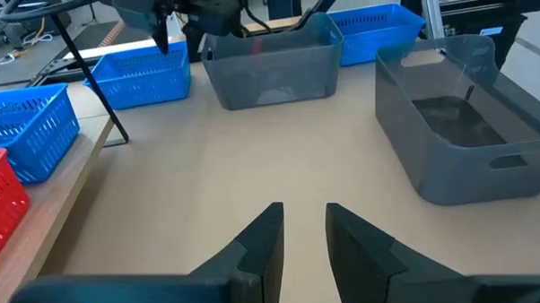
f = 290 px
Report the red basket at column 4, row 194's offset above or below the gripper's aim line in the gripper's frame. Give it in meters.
down 0.062
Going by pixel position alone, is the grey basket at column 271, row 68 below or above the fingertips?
above
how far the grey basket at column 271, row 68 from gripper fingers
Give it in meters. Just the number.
0.372
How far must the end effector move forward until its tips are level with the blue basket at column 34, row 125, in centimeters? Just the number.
21.7
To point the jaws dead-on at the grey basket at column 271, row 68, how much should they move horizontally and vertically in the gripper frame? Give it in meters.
left 0.023, up 0.042
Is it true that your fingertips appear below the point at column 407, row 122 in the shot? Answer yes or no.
yes
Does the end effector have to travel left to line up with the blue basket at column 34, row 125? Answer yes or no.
yes
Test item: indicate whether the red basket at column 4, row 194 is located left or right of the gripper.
left
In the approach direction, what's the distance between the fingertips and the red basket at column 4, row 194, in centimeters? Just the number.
14.4
